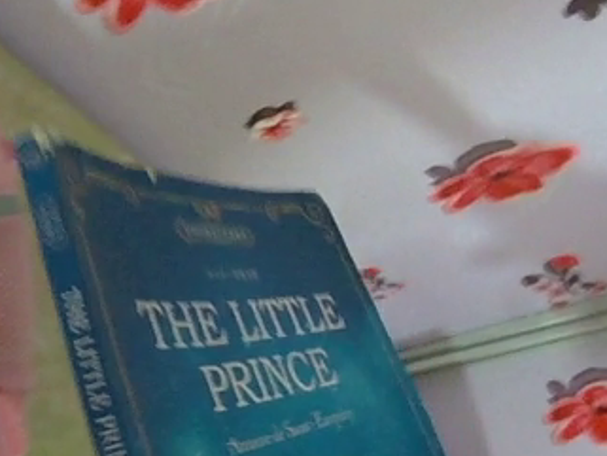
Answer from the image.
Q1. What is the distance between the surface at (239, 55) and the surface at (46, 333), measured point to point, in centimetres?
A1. 22.6 centimetres

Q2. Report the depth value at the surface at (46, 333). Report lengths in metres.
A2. 0.417 metres

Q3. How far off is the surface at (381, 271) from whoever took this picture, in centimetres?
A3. 75.5 centimetres

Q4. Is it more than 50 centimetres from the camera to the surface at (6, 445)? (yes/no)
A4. No

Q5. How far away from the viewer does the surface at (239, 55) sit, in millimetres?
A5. 511 millimetres

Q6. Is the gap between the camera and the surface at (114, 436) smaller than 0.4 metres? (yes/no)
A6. Yes

